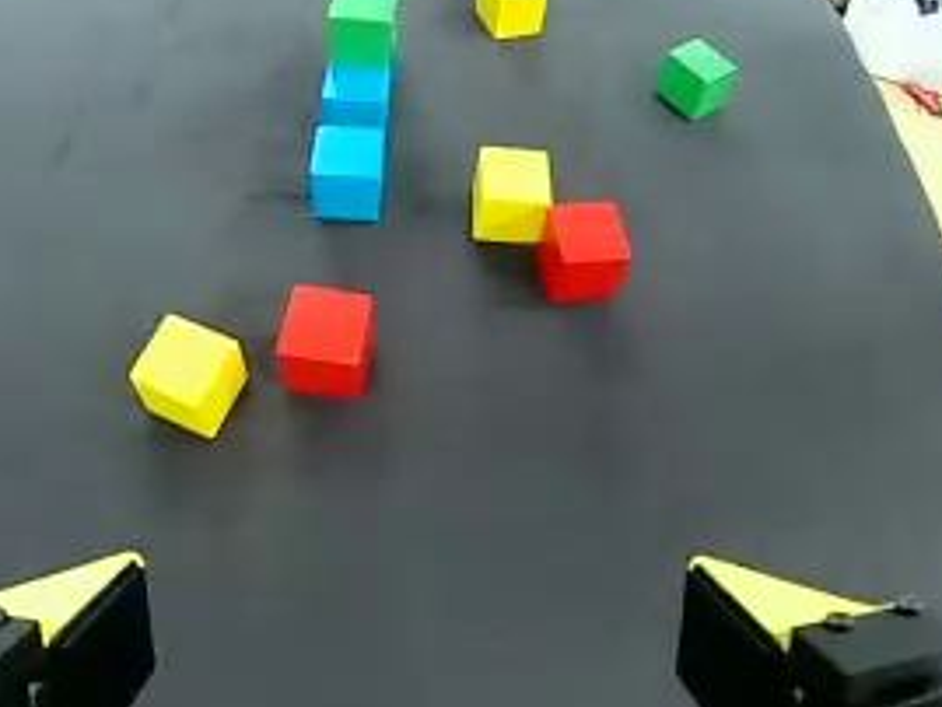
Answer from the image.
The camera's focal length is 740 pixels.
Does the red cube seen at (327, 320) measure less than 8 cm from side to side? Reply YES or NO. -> YES
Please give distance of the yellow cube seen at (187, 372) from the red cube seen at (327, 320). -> The yellow cube seen at (187, 372) and the red cube seen at (327, 320) are 5.5 cm apart.
